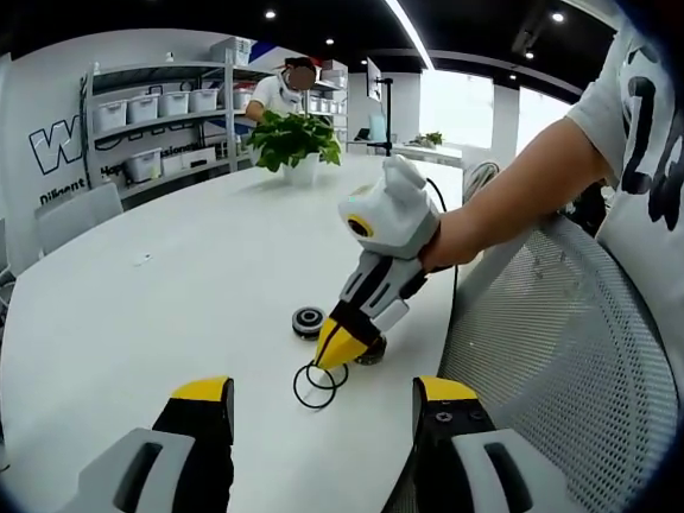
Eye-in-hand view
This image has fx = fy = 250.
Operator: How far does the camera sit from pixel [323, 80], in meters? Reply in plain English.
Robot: 3.71 m.
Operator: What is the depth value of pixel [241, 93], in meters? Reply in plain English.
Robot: Pixel [241, 93] sits about 2.20 m away.
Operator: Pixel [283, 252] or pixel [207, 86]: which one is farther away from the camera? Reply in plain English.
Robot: It would be pixel [207, 86].
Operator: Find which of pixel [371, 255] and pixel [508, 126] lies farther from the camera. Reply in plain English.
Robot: Pixel [508, 126] is farther.
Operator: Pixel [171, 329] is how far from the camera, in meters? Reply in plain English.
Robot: Depth: 0.27 m.
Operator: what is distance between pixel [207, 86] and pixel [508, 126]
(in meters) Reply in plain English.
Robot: Roughly 5.48 m.
